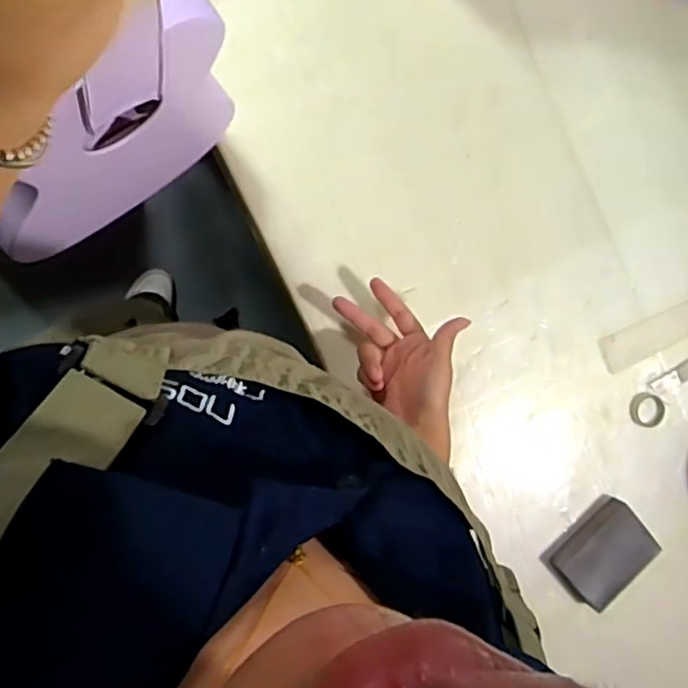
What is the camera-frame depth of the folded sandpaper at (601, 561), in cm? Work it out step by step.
Opposite edges: (566, 587), (637, 516)
True span across the view ≈ 10.2 cm
Span in pixels = √((637 - 566)² + (587 - 516)²) = 100 px
Focal length ≈ 650 px
Depth = focal length × true span / span in pixels = 650 × 10.2 / 100 = 66.3 cm
